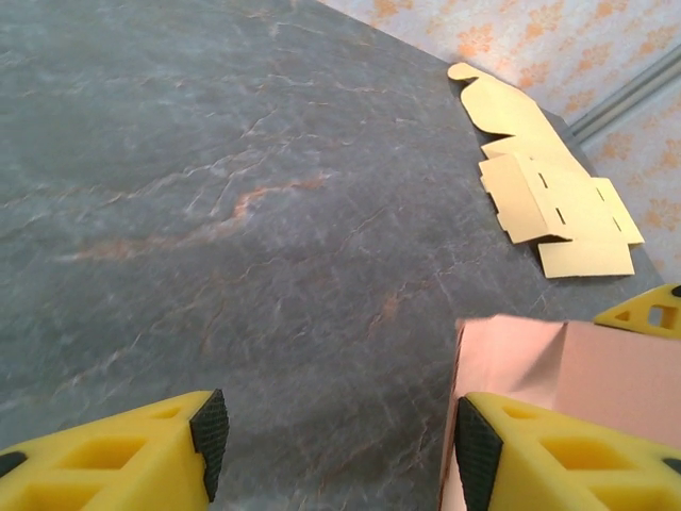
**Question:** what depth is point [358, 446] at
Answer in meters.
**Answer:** 0.215

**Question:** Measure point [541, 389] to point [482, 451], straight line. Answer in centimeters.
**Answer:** 8.2

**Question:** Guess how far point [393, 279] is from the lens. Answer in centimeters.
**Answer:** 29.1

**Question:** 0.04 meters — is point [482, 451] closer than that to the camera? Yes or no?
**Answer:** no

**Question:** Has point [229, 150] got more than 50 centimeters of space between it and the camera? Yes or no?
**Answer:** no

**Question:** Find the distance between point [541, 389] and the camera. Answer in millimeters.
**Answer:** 146

